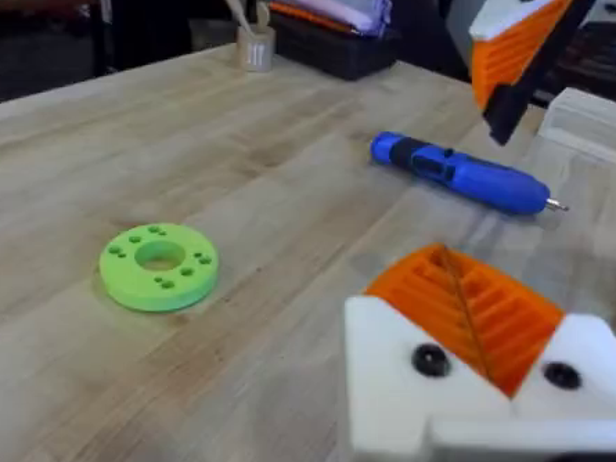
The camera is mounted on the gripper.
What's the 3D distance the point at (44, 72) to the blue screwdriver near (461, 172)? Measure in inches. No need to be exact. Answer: about 105 inches
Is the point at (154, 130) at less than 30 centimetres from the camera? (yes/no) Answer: no
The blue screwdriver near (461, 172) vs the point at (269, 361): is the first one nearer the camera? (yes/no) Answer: no
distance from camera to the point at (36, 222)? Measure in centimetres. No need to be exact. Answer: about 44 centimetres
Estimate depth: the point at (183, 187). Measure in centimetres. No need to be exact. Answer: about 51 centimetres
